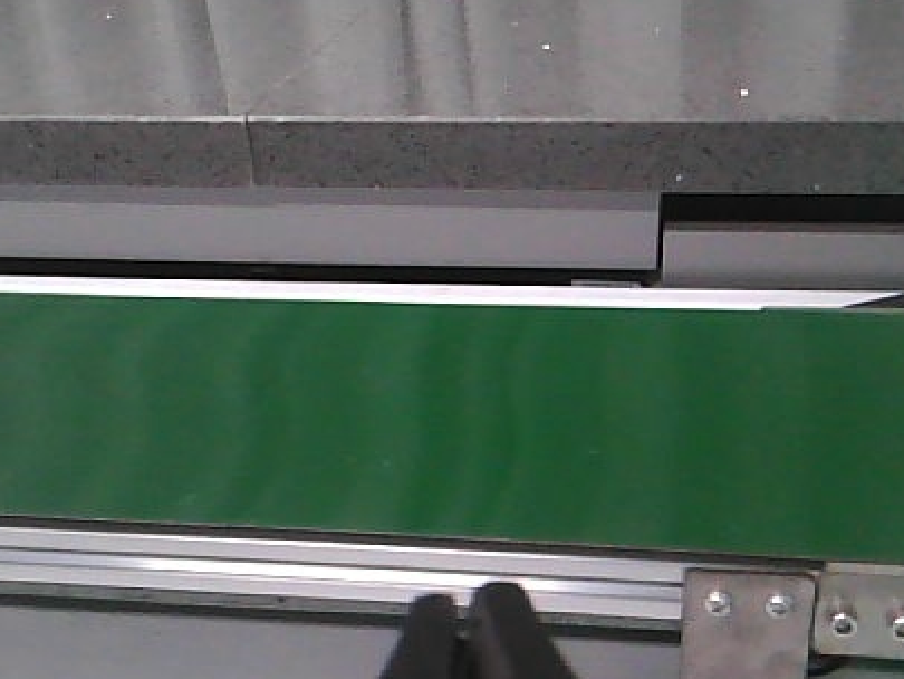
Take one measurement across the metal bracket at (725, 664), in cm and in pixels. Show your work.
Actual span ≈ 3.3 cm
Edge pixels: (681, 663), (805, 668)
Span in pixels = √((805 − 681)² + (668 − 663)²) = 124 px
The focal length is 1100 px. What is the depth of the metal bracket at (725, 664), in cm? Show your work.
Depth = focal length × actual span / span in pixels = 1100 × 3.3 / 124 = 29.3 cm
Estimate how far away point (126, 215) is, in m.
0.630
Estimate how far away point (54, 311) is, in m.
0.435
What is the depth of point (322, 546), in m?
0.302
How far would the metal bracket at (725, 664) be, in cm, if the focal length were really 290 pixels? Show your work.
Depth = focal length × actual span / span in pixels = 290 × 3.3 / 124 = 7.7 cm
